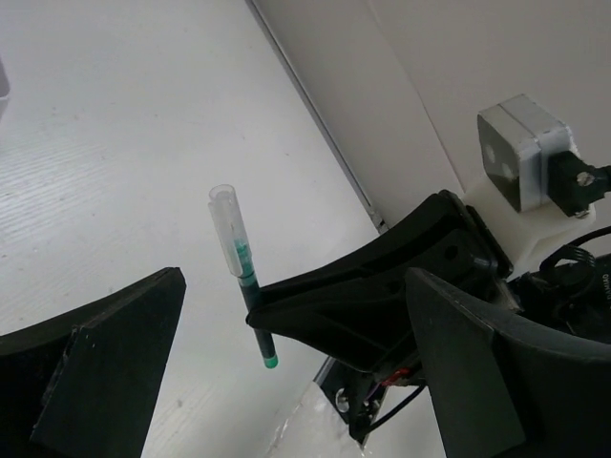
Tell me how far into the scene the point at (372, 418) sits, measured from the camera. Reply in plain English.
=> From the viewpoint of this photo, the point at (372, 418) is 54.0 centimeters away.
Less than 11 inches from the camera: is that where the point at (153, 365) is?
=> yes
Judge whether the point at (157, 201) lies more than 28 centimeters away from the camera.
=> yes
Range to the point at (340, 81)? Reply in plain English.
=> The point at (340, 81) is at a depth of 68.6 centimeters.
